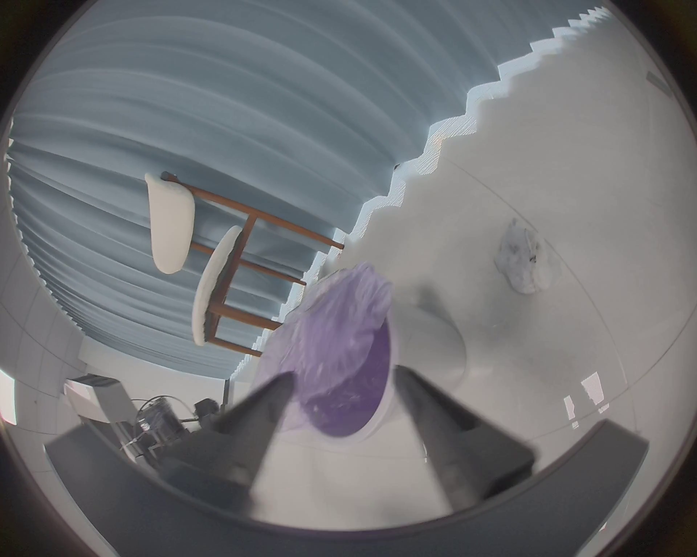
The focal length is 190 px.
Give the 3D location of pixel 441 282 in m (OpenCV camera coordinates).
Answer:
(0.204, 0.007, 0.394)

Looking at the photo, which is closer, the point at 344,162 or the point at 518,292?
the point at 518,292

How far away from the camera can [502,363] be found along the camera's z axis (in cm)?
24.3

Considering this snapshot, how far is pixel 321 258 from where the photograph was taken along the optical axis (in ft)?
3.10

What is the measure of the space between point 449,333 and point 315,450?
25.20 inches

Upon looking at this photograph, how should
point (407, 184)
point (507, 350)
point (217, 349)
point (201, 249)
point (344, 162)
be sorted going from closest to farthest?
point (507, 350), point (344, 162), point (407, 184), point (201, 249), point (217, 349)

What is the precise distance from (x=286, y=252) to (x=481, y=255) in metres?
0.79

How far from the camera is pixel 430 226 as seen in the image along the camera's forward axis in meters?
0.46

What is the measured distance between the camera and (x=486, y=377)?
25.6 centimetres

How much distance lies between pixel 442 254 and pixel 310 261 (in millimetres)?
685

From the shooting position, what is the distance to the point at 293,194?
0.60 m

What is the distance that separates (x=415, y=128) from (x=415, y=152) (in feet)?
0.25

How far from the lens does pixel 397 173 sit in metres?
0.64

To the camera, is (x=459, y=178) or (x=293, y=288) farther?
(x=293, y=288)

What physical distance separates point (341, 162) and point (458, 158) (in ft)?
1.12

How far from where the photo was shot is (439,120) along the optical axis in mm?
471

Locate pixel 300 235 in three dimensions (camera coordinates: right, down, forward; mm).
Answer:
(-198, -179, 738)

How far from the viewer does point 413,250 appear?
487 millimetres

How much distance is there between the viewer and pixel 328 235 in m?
0.85

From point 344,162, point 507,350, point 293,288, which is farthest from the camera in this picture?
point 293,288

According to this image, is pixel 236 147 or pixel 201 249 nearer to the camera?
pixel 236 147

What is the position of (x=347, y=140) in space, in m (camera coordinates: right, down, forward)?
(-0.004, -0.440, 0.513)

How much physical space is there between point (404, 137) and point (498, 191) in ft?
1.05
